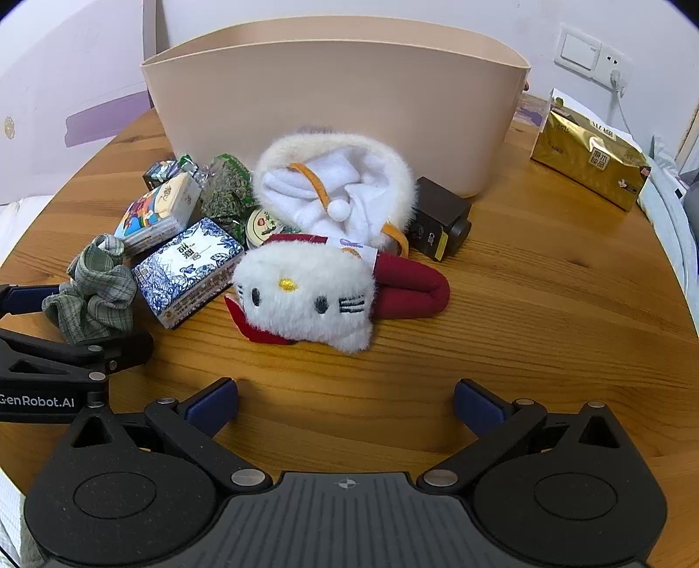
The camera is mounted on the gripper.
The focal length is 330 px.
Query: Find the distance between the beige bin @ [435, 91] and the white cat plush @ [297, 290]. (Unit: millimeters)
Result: Roughly 140mm
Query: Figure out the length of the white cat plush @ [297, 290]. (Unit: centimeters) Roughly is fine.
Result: Roughly 7cm
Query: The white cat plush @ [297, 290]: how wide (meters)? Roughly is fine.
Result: Roughly 0.04m
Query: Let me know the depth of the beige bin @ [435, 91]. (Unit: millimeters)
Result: Roughly 154mm
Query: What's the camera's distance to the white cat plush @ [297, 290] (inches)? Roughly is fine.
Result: Roughly 5in
